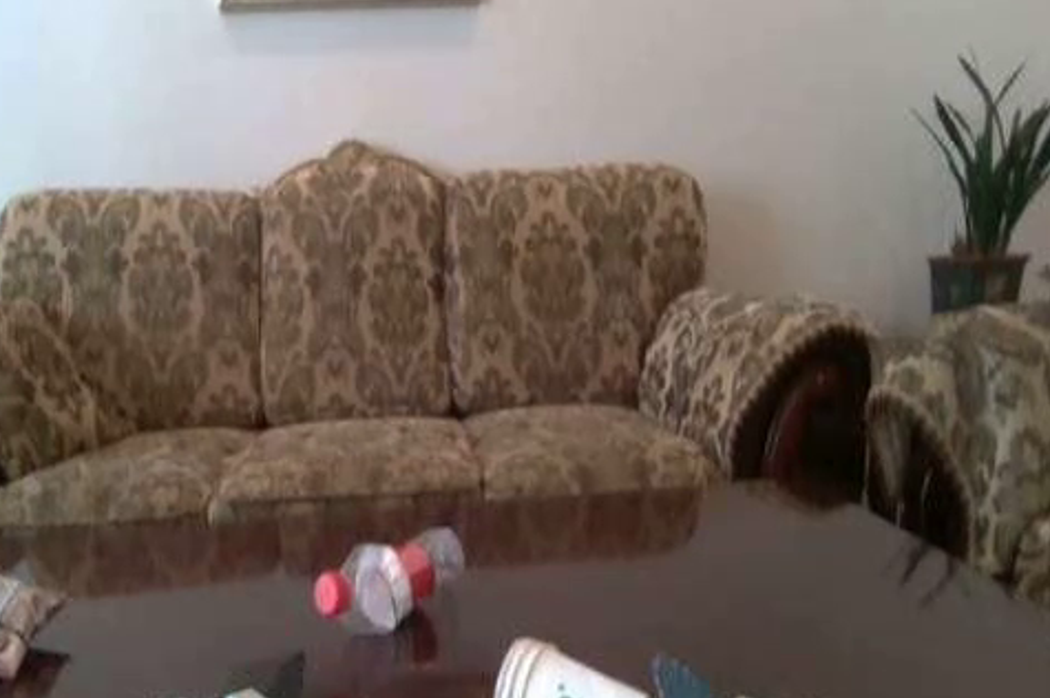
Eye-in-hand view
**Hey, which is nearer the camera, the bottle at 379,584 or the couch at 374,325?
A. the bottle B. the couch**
A

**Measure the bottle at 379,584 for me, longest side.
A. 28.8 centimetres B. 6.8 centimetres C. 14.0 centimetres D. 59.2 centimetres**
C

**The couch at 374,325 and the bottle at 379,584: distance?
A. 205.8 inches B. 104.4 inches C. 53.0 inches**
C

